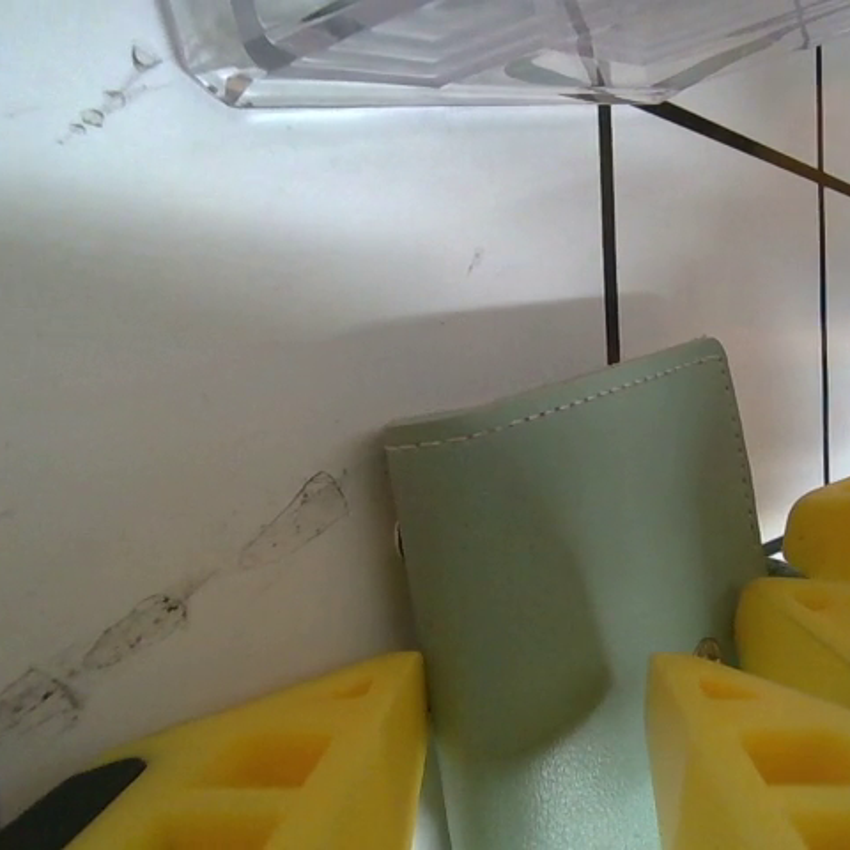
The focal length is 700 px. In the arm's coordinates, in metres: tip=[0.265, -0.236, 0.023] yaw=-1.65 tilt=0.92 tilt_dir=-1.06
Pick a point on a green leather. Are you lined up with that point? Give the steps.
Green leather: at (578, 521)
Where the gripper would land if lowered straight down: (536, 684)
Error right in the image ~ 0.006 m
Error up in the image ~ 0.022 m
Image right, in the arm's axes = (cos(yaw), sin(yaw)) = (cos(-1.65), sin(-1.65)) = (-0.079, -0.997)
Image up, in the arm's axes = (-sin(yaw), cos(yaw)) = (0.997, -0.079)
Move = error right * image right + error up * image up = 0.006 * (-0.079, -0.997) + 0.022 * (0.997, -0.079) = (0.021, -0.008) m
Target = tip + move = (0.265, -0.236) + (0.021, -0.008) = (0.286, -0.244) m
Distance to move = sqrt(0.021**2 + (-0.008)**2) = 0.022 m
Lined up (within 0.02 m)? 0.022 >= 0.02, so no
